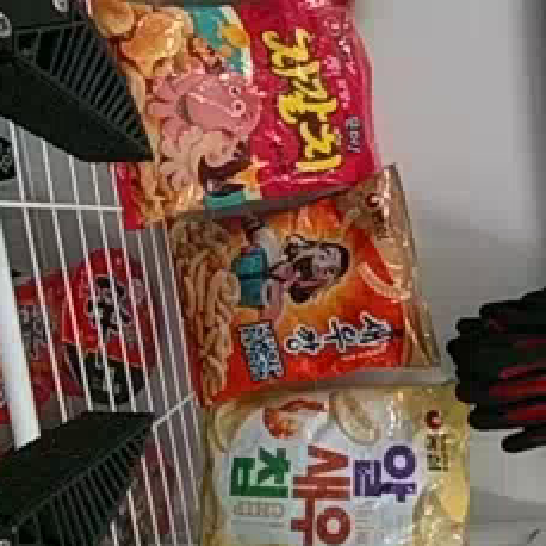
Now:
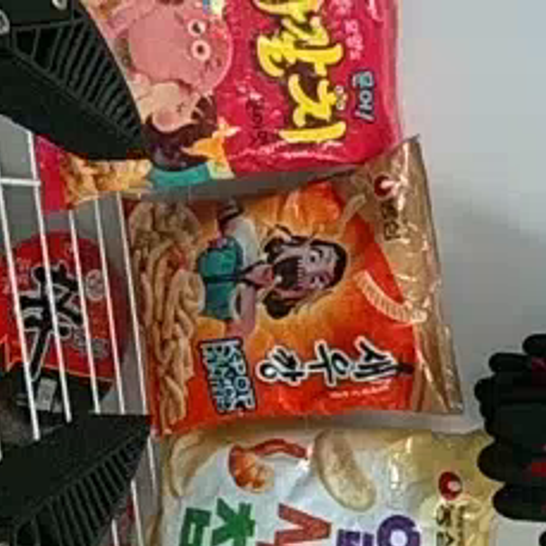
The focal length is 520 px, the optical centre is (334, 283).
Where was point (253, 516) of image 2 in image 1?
[288, 457]
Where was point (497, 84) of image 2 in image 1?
[447, 122]
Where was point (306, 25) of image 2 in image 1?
[310, 84]
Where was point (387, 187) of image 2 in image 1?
[376, 201]
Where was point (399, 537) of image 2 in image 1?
[400, 460]
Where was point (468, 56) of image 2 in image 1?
[425, 101]
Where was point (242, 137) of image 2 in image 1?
[268, 168]
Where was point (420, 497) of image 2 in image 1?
[413, 430]
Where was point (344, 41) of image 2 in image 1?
[337, 95]
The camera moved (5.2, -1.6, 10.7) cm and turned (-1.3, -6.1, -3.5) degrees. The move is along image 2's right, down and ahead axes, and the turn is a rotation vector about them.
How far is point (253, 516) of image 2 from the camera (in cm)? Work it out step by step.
In image 1: (288, 457)
Lens distortion: small
Without the rotation = (288, 457) rotated by (1.3, 6.1, 3.5) degrees = (334, 442)
Parallax in x = 334 - 253 = 81 px
Pixels from centre = 334 - 334 = 0 px
Depth = (focal length * move right - pixels from centre * move ahead) / parallax = (520 * 5.2 - 0 * 10.7) / 81 = (2704 - 0) / 81 = 2704 / 81 = 33.4 cm
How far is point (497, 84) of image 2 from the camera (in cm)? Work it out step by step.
In image 1: (447, 122)
Lens distortion: small
Without the rotation = (447, 122) rotated by (1.3, 6.1, 3.5) degrees = (518, 113)
Parallax in y = 113 - 84 = 29 px
Pixels from centre = 113 - 283 = -170 px
Depth = (focal length * move down - pixels from centre * move ahead) / parallax = (520 * (-1.6) - (-170) * 10.7) / 29 = (-832 - (-1819)) / 29 = 987 / 29 = 34.0 cm
